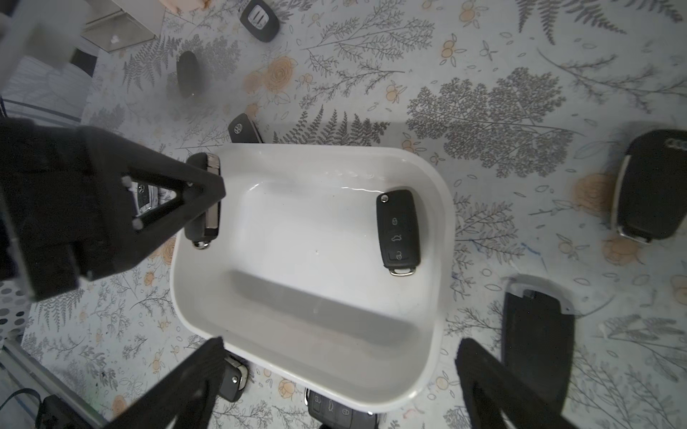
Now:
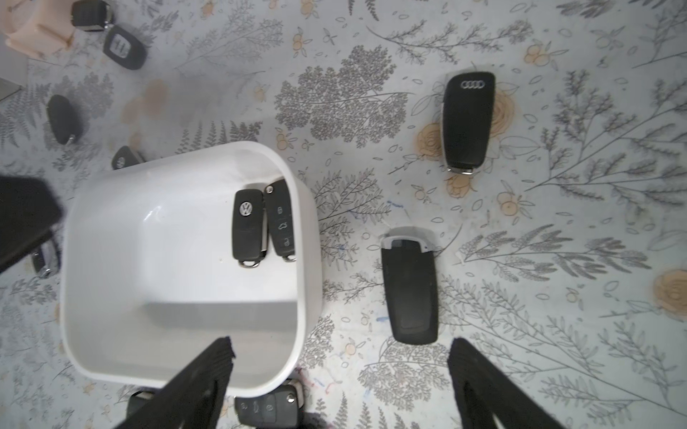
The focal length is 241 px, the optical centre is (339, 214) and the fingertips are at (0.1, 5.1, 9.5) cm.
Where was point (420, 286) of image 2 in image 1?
[555, 351]
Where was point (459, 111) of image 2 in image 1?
[651, 170]
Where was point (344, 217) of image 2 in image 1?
[464, 245]
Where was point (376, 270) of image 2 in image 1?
[491, 311]
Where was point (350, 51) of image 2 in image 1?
[510, 71]
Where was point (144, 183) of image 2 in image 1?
[270, 162]
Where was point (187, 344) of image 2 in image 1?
[270, 323]
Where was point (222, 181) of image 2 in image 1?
[342, 177]
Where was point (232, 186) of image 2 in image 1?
[345, 182]
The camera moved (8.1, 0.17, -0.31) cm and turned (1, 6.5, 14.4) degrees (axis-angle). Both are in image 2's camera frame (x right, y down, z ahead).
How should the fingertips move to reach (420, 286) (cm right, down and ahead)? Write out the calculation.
Match in image 1: (555, 351)
Lens distortion: small
Corrected for the turn = (555, 351) rotated by (-1, -6.5, -14.4) degrees = (536, 293)
Parallax in x = 536 - 420 = 116 px
Pixels from centre = 536 - 339 = 197 px
Depth = (focal length * move right - pixels from centre * move ahead) / parallax = (241 * 8.1 - 197 * (-0.31)) / 116 = (1952.1 - (-61.07)) / 116 = 2013.17 / 116 = 17.4 cm
Right of the camera ~ 5.8 cm
Down from the camera ~ 4.8 cm
From the fingertips = (right, down, depth) - fingertips = (5.8, 4.8, 17.4) - (0.1, 5.1, 9.5) = (5.7, -0.3, 7.9) cm
Would closing now pinch that exact spot? no
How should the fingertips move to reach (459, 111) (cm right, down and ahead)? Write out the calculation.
Match in image 1: (651, 170)
Lens distortion: small
Corrected for the turn = (651, 170) rotated by (-1, -6.5, -14.4) degrees = (569, 116)
Parallax in x = 569 - 459 = 110 px
Pixels from centre = 569 - 339 = 230 px
Depth = (focal length * move right - pixels from centre * move ahead) / parallax = (241 * 8.1 - 230 * (-0.31)) / 110 = (1952.1 - (-71.3)) / 110 = 2023.4 / 110 = 18.4 cm
Right of the camera ~ 9.1 cm
Down from the camera ~ -7.4 cm
From the fingertips = (right, down, depth) - fingertips = (9.1, -7.4, 18.4) - (0.1, 5.1, 9.5) = (9.0, -12.5, 8.9) cm
Would closing now pinch that exact spot? no
